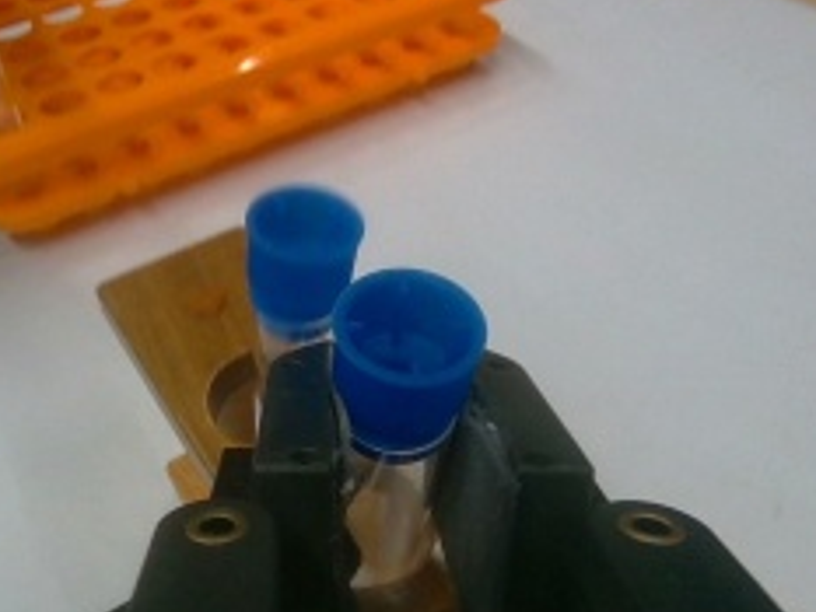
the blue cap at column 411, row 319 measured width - 14 millimetres
